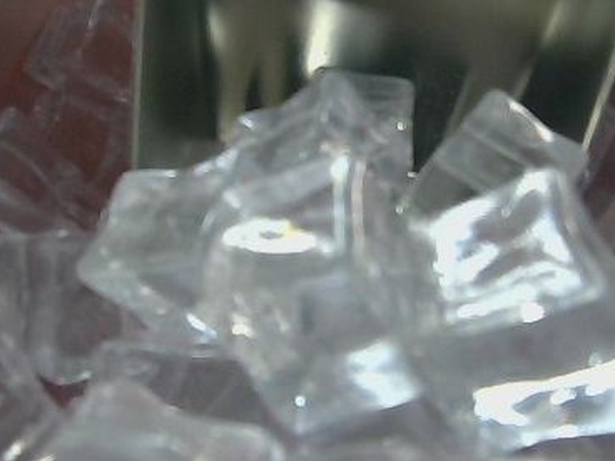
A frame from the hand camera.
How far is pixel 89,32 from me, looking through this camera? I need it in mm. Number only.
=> 204
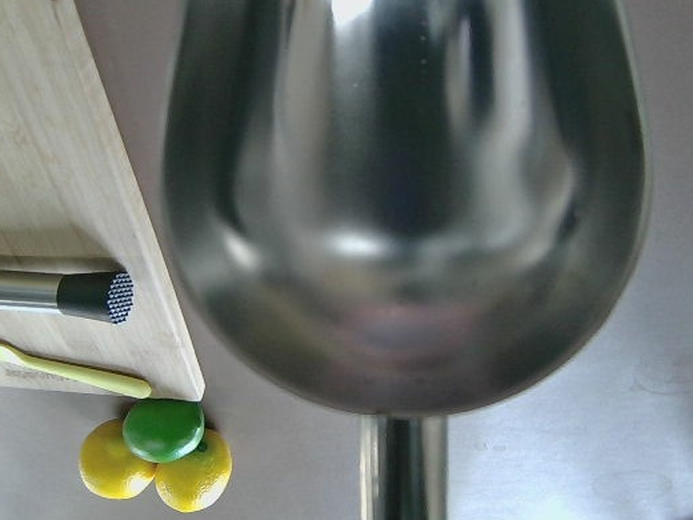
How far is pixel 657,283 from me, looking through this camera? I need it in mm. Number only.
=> 366
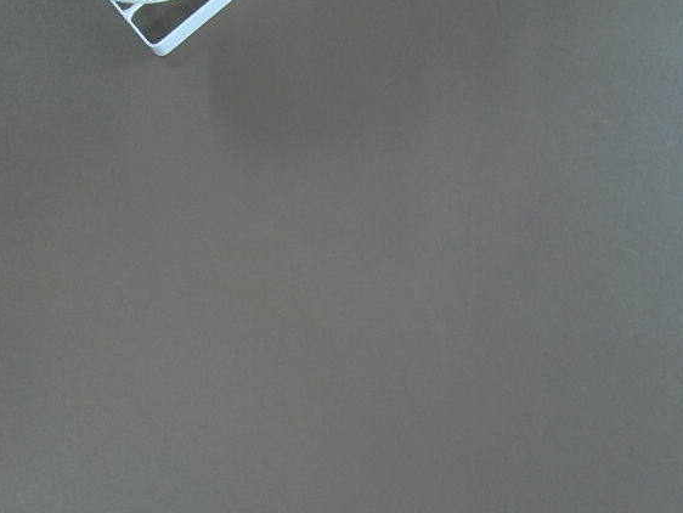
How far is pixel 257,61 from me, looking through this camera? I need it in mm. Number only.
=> 326
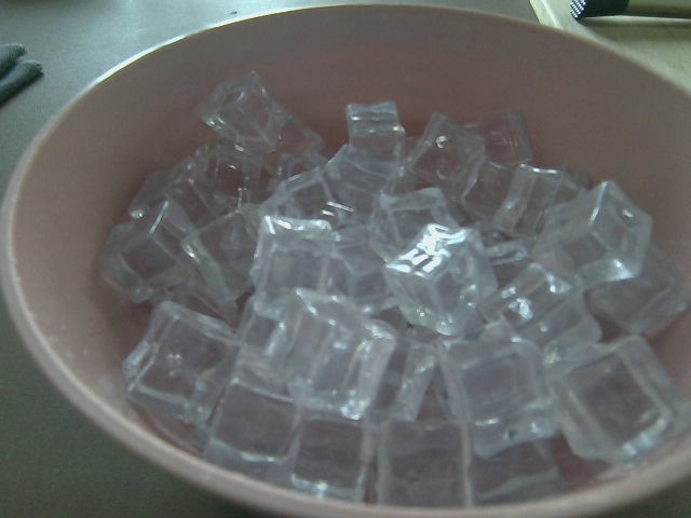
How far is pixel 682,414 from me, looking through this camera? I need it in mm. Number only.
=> 114
